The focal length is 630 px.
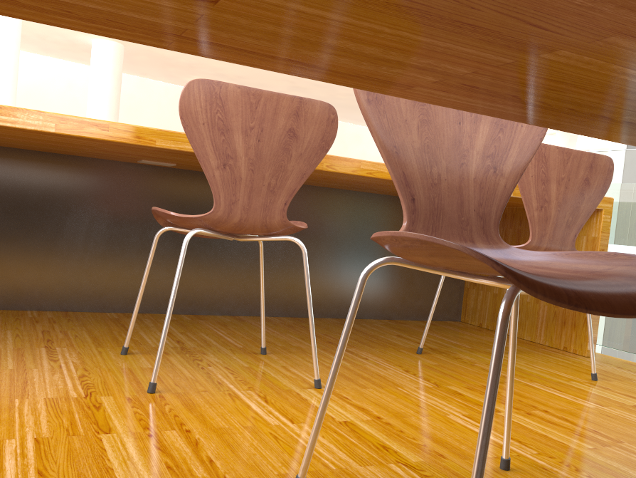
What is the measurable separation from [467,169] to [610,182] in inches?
46.2

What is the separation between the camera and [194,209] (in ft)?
7.95

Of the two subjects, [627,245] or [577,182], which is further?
[627,245]

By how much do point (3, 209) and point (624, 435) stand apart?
1.97m

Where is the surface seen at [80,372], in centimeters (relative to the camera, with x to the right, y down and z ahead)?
(-56, 31, 147)

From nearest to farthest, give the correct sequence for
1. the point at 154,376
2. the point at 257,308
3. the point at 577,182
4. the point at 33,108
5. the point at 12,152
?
the point at 154,376 → the point at 577,182 → the point at 12,152 → the point at 257,308 → the point at 33,108

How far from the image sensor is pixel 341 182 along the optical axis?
2.25 metres

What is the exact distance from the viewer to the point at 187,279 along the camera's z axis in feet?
7.96

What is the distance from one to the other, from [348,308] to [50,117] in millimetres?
1585

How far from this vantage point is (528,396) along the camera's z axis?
1.69m

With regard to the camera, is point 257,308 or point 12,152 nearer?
point 12,152

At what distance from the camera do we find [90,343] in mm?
1773

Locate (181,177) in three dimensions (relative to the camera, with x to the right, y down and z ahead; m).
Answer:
(-0.52, -0.23, 2.39)

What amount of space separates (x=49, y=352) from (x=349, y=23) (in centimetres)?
143

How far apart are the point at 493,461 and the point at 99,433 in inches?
28.1

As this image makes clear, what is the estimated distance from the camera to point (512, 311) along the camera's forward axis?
3.51 feet

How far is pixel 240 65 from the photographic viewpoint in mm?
9199

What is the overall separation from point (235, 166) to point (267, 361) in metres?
0.62

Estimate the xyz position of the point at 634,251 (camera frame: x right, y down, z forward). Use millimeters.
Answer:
(1189, 49, 2406)

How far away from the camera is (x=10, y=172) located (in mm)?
2128

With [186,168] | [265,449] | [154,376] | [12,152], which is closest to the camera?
[265,449]

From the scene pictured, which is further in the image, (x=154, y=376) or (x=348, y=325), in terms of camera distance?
(x=154, y=376)

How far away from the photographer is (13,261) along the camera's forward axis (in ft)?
7.05
